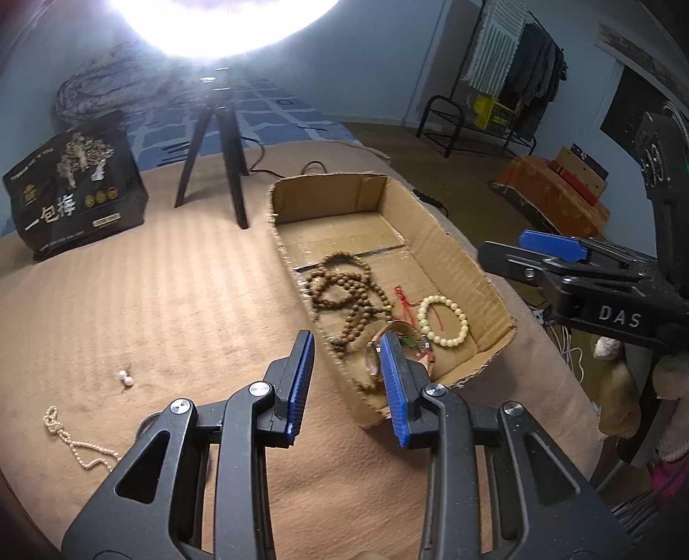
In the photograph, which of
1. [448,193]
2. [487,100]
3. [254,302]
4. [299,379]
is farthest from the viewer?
[487,100]

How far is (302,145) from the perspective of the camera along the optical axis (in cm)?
50.7

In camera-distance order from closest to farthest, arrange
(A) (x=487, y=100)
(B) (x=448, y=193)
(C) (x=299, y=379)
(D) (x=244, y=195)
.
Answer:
(C) (x=299, y=379) → (D) (x=244, y=195) → (B) (x=448, y=193) → (A) (x=487, y=100)

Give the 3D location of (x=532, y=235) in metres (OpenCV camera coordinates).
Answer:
(0.150, -0.029, 0.174)

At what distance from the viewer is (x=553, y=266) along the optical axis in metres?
0.098

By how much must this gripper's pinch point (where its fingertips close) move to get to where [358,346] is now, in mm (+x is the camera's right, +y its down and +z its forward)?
(13, 33, 104)

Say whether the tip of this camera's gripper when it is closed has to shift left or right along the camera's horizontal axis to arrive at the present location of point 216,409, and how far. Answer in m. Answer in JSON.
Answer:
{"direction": "left", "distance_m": 0.042}

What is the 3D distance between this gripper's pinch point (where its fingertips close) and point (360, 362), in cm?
10.5

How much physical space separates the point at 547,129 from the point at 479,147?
0.955 m

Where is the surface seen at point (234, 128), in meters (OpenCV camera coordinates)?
(-0.133, -0.172, 0.266)

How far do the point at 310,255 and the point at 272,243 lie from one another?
0.052 metres

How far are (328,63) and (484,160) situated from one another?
1.413 m

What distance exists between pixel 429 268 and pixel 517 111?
235.2cm

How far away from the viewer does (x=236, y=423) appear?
6.1 centimetres

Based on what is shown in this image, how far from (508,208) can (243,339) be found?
1571mm

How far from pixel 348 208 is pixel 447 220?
0.199 metres

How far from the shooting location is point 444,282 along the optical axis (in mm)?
295

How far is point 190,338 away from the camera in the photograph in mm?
208

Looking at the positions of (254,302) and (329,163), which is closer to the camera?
(254,302)

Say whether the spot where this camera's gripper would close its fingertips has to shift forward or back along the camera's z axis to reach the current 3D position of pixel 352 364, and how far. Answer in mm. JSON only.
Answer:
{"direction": "forward", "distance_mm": 91}

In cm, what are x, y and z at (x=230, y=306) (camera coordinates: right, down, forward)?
(-11.1, 3.4, 24.0)

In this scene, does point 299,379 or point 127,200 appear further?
point 127,200

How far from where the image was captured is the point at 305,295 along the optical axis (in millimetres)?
190

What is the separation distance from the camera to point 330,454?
0.171 m

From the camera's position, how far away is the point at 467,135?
6.685ft

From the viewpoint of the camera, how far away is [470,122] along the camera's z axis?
1605mm

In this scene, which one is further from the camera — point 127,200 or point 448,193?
point 448,193
